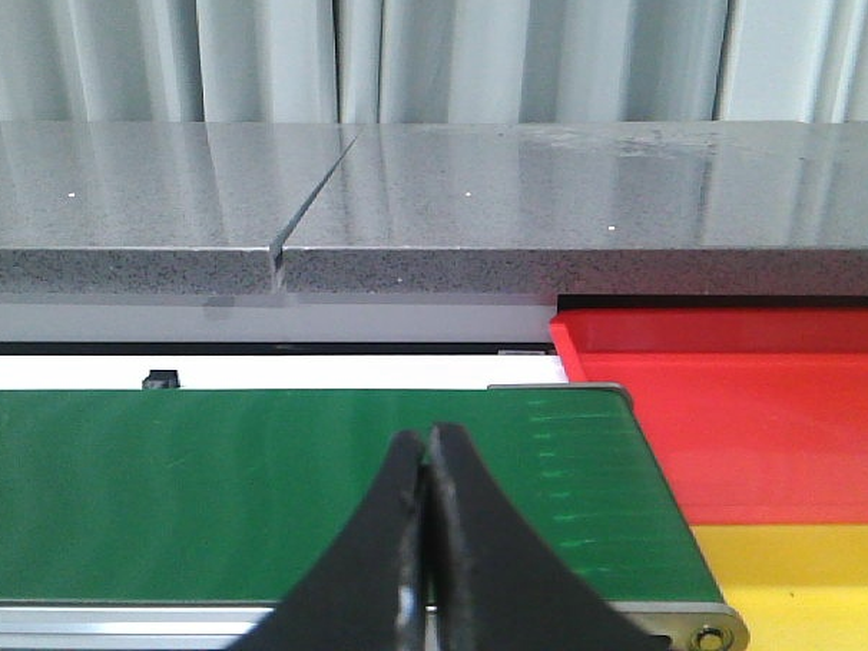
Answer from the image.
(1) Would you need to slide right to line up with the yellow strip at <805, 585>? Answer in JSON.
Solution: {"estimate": true}
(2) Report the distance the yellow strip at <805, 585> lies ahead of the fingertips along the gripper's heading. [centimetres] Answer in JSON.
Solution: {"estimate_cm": 17.6}
